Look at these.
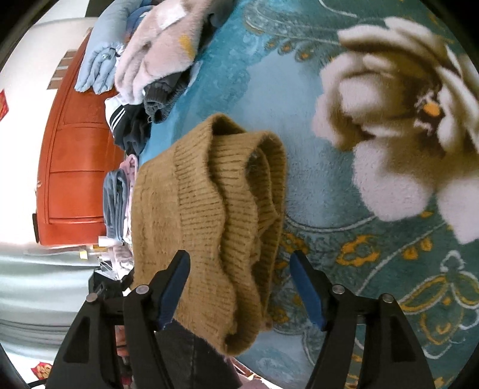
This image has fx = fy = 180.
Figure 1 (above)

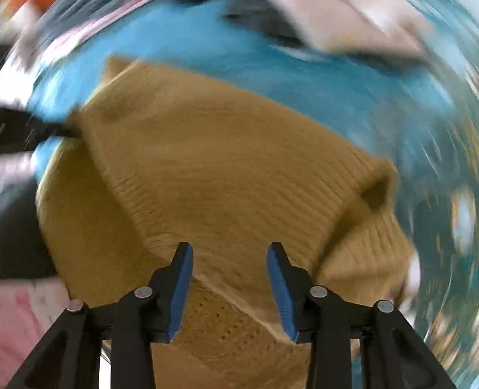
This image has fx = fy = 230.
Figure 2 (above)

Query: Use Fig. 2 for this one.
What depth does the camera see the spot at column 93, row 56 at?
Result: 34.5 cm
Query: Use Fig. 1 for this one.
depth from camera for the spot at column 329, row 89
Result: 9.9 cm
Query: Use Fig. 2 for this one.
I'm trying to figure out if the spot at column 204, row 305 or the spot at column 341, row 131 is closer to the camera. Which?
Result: The spot at column 204, row 305
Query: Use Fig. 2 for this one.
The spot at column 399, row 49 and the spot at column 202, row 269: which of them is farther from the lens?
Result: The spot at column 399, row 49
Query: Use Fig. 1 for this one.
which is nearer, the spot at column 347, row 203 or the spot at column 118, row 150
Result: The spot at column 347, row 203
